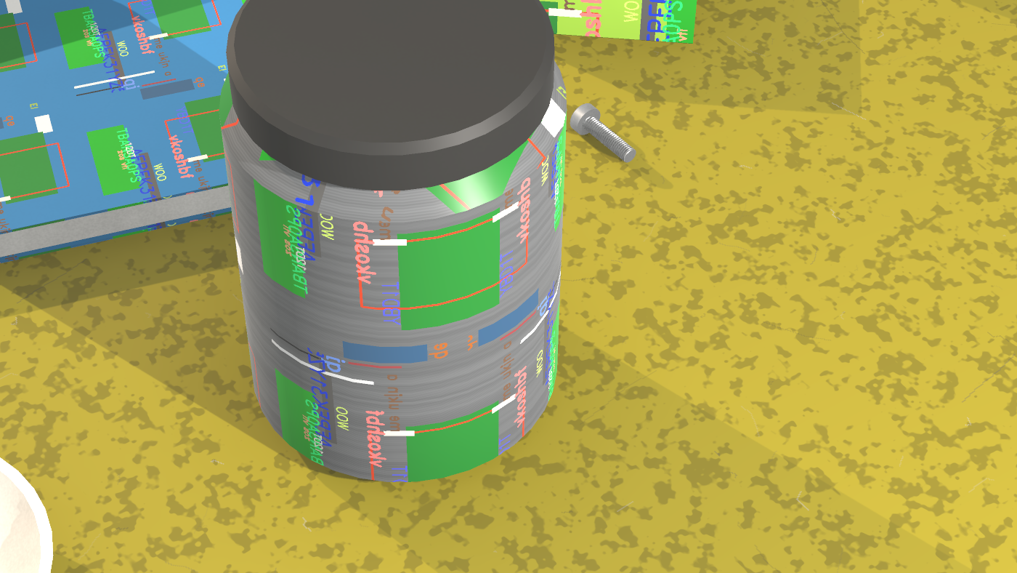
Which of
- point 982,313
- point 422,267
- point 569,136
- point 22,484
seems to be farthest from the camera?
point 569,136

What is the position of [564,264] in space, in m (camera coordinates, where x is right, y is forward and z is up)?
(0.016, 0.611, 0.006)

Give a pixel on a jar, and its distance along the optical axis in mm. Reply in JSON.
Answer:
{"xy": [397, 225], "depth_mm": 479}

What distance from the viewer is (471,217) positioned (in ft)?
1.585

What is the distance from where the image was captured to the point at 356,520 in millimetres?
547

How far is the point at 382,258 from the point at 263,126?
4.1 cm

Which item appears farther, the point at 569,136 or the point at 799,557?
the point at 569,136

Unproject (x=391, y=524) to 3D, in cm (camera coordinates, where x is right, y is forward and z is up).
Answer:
(-3.1, 54.7, -6.2)

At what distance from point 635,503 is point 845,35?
0.206 meters

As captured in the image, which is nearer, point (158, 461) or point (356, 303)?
point (356, 303)

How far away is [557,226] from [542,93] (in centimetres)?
4.8

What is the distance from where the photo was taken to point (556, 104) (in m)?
0.502

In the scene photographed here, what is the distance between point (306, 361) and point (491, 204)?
71 millimetres

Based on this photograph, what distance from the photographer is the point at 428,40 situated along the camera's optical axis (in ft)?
1.611

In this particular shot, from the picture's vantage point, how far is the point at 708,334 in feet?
1.945

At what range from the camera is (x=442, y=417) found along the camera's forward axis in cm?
53.1

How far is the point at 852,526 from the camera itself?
547 mm

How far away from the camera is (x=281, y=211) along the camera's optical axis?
1.598 ft
